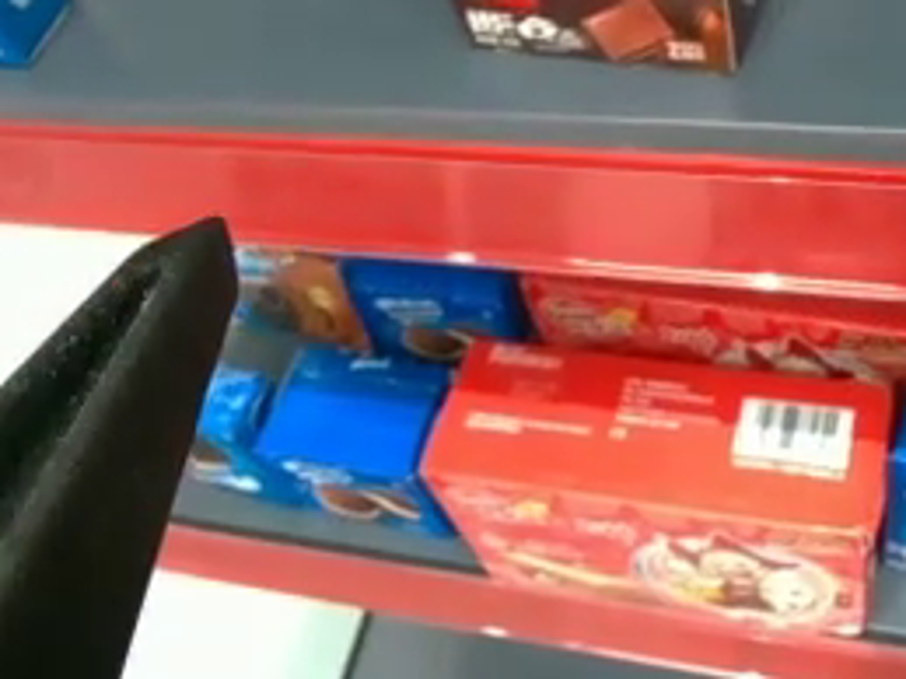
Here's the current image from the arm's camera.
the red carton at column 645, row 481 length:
23.9 cm
